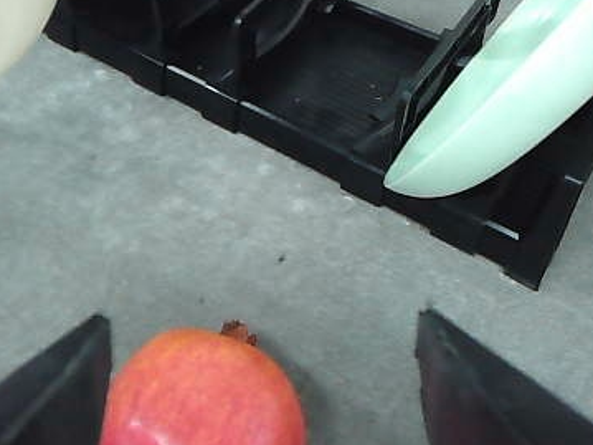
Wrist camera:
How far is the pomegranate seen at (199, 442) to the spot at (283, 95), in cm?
about 22.0 cm

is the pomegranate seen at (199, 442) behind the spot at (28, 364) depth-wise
yep

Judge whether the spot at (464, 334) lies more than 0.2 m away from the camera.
nope

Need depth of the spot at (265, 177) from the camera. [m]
about 0.393 m

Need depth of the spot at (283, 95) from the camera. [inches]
about 16.2 in

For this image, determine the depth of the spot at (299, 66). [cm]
about 42.7 cm

